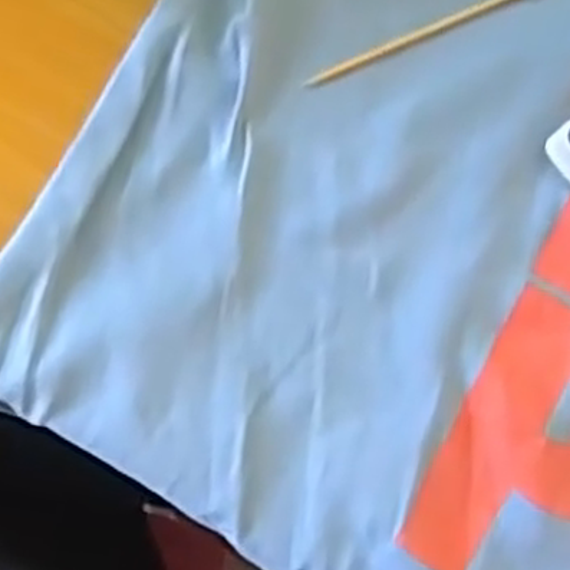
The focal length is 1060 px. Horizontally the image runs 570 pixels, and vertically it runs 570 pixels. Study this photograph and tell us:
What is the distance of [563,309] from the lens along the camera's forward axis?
219 millimetres

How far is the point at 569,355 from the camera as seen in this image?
0.717ft

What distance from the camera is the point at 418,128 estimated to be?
0.22 m

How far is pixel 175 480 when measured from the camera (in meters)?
0.21

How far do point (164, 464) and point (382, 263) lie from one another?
59 millimetres

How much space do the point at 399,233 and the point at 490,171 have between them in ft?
0.08

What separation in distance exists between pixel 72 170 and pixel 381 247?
0.06m

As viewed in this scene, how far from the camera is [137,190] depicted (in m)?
0.21

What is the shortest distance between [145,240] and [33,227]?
0.02 m

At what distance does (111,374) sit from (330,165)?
60 millimetres

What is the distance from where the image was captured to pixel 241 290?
0.707ft

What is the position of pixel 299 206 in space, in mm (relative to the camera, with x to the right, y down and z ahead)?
(3, -16, 217)

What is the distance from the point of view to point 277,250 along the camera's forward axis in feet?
0.71

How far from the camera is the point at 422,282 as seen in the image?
217 mm

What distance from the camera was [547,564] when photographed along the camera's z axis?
0.712ft

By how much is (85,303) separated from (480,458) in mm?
85

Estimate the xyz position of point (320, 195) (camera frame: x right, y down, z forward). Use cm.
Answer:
(0.7, -1.8, 21.7)

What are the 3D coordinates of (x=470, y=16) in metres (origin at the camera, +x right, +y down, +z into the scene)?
(0.039, -0.057, 0.219)
